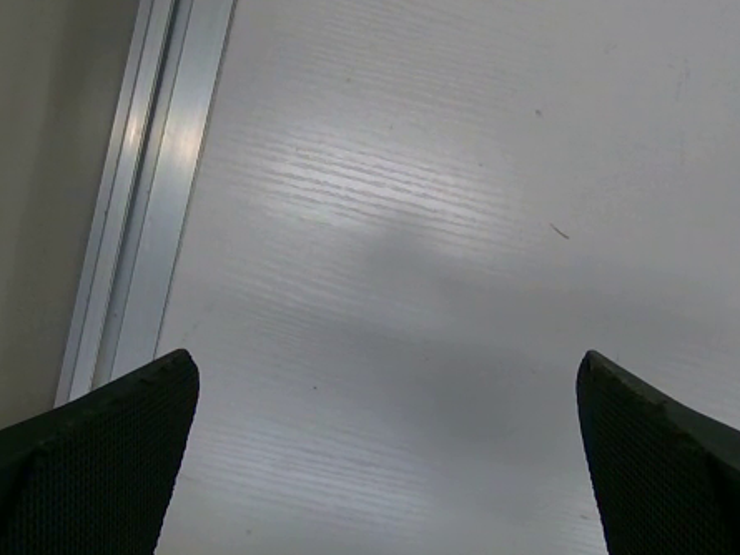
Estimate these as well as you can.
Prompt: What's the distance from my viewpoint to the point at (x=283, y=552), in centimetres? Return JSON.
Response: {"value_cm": 32.2}

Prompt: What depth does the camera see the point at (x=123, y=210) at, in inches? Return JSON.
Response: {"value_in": 12.4}

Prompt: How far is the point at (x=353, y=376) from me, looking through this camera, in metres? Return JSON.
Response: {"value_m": 0.315}

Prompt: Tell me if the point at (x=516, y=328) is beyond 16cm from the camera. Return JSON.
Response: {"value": true}

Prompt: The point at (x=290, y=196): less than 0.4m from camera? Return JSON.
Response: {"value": true}

